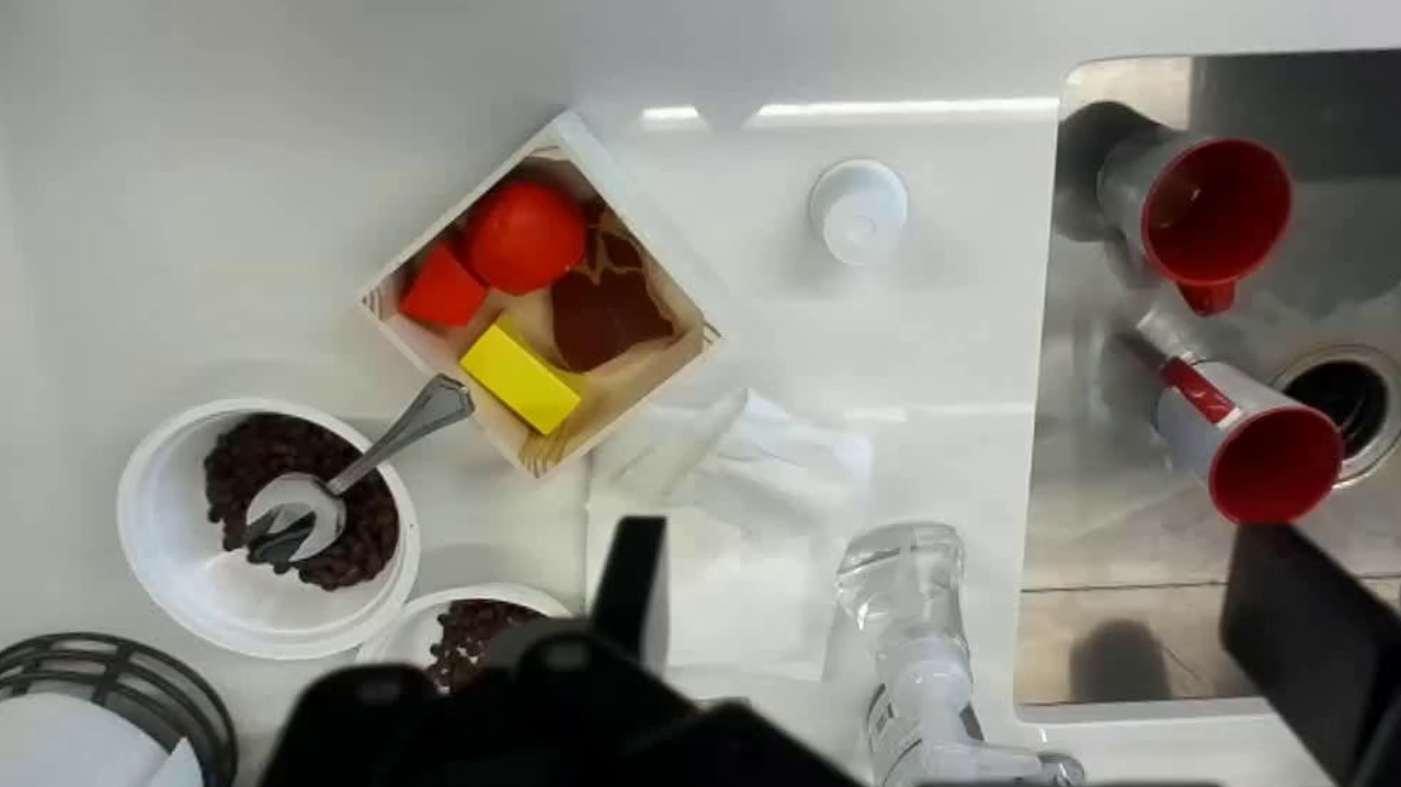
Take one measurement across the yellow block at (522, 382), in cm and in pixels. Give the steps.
Real size ≈ 6.1 cm
Edges: (477, 341), (563, 420)
Size in pixels = √((563 - 477)² + (420 - 341)²) = 117 px
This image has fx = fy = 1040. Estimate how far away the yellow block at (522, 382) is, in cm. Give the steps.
Depth = focal length · real size / size in pixels = 1040 · 6.1 / 117 = 54.2 cm
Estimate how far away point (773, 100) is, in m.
0.528
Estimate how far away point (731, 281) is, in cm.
56.7
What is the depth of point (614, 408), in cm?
55.4
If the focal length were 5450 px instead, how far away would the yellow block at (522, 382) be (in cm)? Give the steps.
Depth = focal length · real size / size in pixels = 5450 · 6.1 / 117 = 284.1 cm
